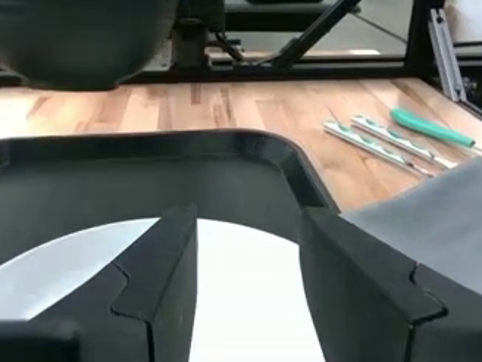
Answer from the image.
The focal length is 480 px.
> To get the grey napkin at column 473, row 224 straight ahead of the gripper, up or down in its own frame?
Down
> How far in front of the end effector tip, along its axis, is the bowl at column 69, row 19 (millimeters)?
180 millimeters
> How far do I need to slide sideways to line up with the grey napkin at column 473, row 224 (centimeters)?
19.7 centimeters right
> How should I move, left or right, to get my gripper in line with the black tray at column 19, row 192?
Left
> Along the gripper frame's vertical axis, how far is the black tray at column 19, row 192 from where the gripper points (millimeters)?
147 millimeters down
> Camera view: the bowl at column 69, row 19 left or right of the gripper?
Left
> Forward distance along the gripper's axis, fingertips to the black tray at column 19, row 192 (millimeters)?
313 millimeters
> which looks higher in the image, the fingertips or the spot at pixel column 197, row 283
The fingertips
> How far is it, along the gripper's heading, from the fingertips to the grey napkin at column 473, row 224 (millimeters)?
226 millimeters
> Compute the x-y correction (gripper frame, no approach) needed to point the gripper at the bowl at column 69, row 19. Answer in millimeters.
88 millimeters left and 27 millimeters up
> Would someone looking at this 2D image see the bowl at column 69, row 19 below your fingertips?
No
